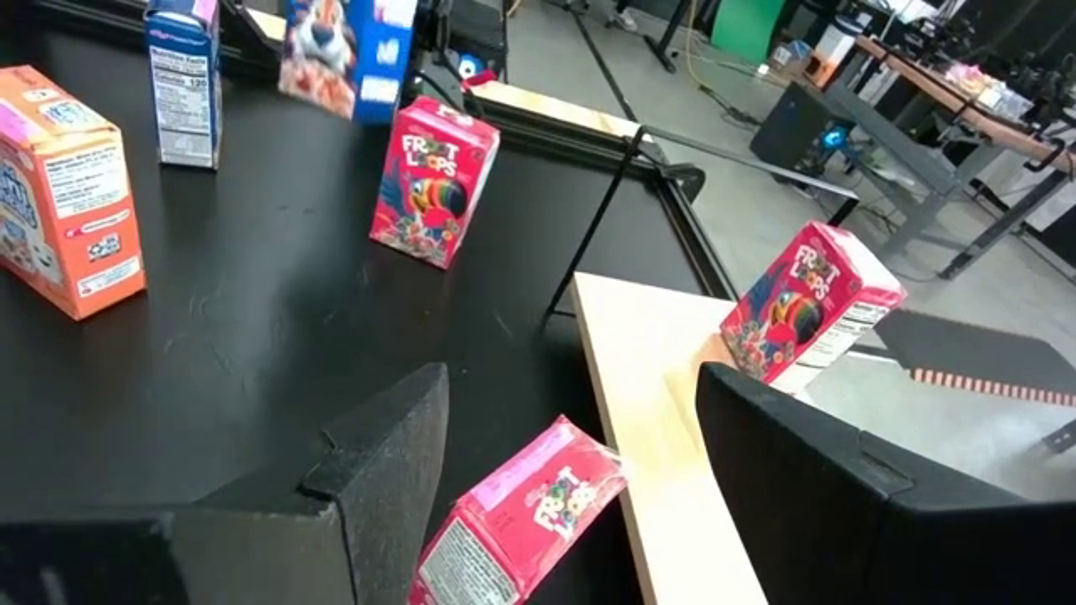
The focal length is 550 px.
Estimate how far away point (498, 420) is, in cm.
38.5
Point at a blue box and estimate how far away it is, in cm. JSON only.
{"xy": [189, 106], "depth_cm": 41.7}
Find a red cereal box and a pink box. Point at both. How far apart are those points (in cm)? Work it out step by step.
Red cereal box: pixel (516, 521), depth ≈ 20.4 cm
Pink box: pixel (443, 143), depth ≈ 40.8 cm
Difference across the image ≈ 20.8 cm
Depth difference = 40.8 - 20.4 = 20.4 cm
Total distance = sqrt(difference across the image^2 + depth difference^2) = sqrt(20.8^2 + 20.4^2) = 29.1 cm
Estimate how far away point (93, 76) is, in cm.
49.5
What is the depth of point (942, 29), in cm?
320.2
